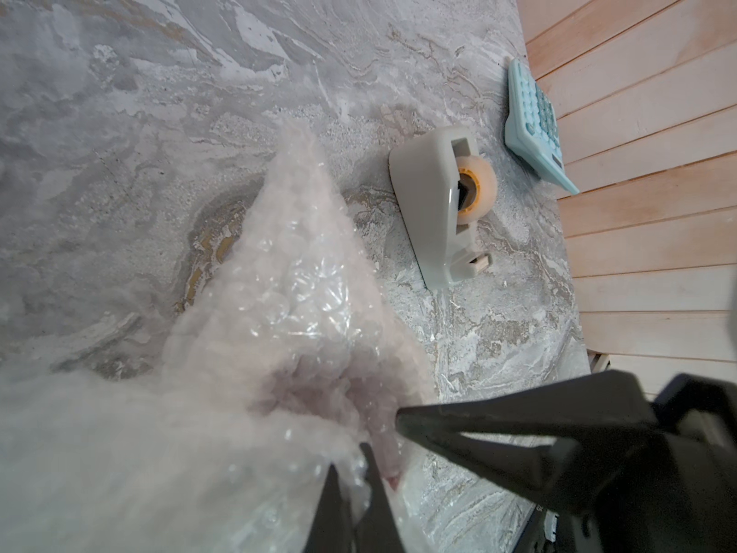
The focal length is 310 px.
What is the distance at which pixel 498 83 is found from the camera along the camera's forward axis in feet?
1.263

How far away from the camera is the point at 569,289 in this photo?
483 mm

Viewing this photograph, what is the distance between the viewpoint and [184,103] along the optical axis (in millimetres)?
163

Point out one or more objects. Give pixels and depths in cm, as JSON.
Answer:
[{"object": "desk", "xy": [61, 143], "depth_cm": 13.0}, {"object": "tape dispenser", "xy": [425, 206], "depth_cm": 24.3}]

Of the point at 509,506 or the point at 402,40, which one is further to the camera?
the point at 509,506

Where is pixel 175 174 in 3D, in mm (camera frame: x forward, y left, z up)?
(157, 101, 49)

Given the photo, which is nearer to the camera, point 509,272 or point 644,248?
point 509,272

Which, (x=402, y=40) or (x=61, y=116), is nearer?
(x=61, y=116)

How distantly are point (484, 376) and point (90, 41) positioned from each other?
368 millimetres

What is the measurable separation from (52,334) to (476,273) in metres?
0.253

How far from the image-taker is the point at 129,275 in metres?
0.142

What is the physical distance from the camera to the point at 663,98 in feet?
1.405

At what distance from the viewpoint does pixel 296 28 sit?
210 mm

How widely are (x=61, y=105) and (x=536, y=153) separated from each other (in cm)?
41.0

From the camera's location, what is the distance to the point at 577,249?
22.20 inches

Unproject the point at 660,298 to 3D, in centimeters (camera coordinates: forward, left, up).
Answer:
(52.0, -46.7, -3.4)

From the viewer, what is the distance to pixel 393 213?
25.7cm

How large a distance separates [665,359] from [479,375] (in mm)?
458
